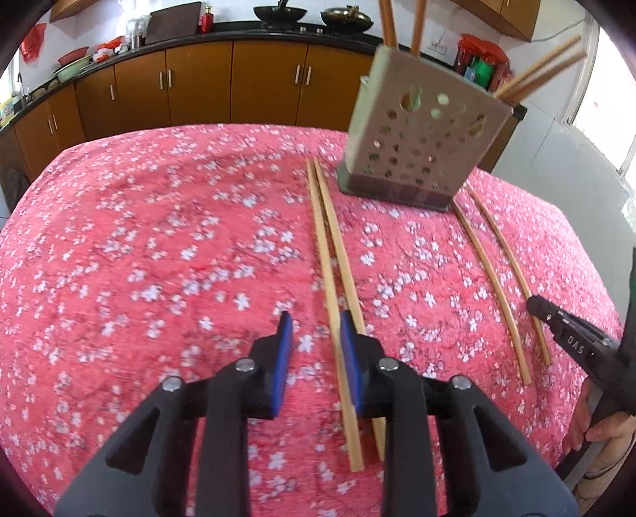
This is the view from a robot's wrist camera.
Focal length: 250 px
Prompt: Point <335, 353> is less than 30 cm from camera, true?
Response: Yes.

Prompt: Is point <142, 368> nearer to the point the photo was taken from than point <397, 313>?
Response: Yes.

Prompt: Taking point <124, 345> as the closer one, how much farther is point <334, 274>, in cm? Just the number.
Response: 6.1

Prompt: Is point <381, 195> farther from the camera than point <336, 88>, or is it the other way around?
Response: point <336, 88>

